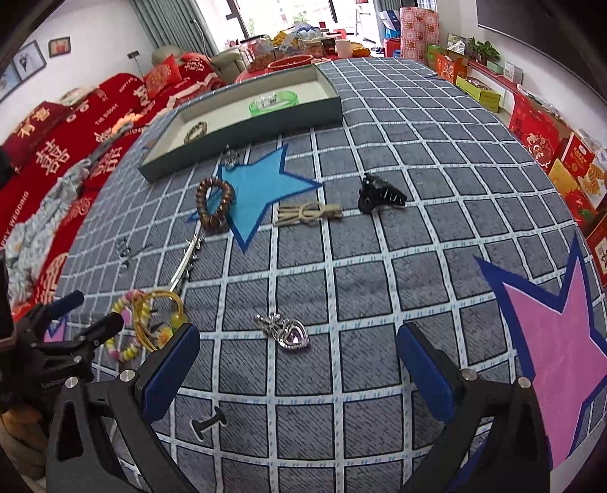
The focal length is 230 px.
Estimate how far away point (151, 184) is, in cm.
28.9
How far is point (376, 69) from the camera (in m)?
0.342
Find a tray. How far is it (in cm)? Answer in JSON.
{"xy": [224, 110], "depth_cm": 35.5}
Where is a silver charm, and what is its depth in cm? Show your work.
Location: (287, 332)
Opposite edges: (274, 339), (291, 319)
Size in pixels = √((291 - 274)² + (339 - 319)²) = 26 px
Real size ≈ 1.6 cm
Depth = focal length · real size / size in pixels = 230 · 1.6 / 26 = 14.2 cm
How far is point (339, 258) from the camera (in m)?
0.157
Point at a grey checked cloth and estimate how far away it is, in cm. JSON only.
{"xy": [334, 416], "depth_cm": 10.9}
